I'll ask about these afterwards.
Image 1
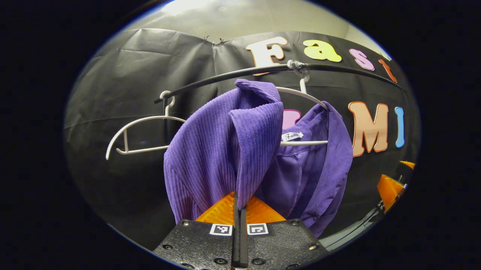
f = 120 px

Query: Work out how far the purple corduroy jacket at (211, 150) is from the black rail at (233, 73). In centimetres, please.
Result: 19.7
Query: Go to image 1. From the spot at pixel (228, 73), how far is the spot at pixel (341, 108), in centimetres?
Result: 53.4
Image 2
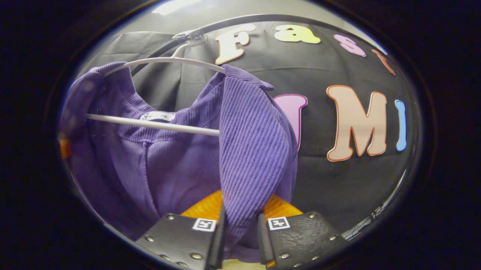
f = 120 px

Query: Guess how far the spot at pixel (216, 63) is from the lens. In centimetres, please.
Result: 52.6
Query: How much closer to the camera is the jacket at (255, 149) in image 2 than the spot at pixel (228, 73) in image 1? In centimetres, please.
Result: 12.1
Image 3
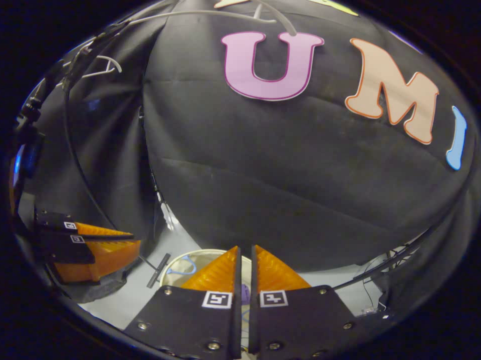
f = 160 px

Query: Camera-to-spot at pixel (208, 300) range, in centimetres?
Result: 5.5
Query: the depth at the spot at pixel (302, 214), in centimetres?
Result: 56.4
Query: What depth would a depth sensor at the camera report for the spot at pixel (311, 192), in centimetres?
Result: 50.3
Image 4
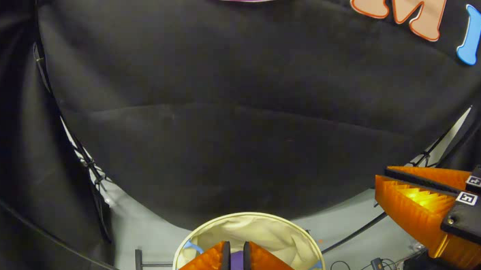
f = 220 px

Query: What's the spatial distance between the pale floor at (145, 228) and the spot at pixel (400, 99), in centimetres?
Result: 107.7
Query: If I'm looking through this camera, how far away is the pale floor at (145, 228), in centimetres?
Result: 76.5
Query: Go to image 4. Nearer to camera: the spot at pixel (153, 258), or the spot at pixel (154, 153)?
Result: spot at pixel (154, 153)
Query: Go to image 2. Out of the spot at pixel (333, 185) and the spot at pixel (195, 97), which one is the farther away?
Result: spot at pixel (195, 97)
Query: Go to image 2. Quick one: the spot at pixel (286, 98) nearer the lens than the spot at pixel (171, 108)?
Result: Yes.
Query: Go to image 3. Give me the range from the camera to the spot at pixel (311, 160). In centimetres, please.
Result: 44.7
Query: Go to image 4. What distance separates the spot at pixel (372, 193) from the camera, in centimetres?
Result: 100.3
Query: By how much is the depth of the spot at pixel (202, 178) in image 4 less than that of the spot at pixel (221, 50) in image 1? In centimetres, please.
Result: 9.7
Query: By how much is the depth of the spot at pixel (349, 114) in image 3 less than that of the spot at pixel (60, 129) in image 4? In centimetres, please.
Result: 13.8
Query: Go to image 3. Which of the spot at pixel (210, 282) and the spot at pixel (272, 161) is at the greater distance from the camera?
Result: spot at pixel (272, 161)
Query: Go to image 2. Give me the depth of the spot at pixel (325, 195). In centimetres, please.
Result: 36.3
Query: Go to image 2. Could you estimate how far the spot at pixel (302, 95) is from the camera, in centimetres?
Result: 37.5
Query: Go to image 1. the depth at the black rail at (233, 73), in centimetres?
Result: 22.1
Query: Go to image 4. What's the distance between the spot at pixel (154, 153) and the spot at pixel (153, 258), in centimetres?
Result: 52.3
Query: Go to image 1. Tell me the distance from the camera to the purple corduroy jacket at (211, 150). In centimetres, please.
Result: 12.5
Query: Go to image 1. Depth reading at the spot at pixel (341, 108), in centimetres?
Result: 40.2
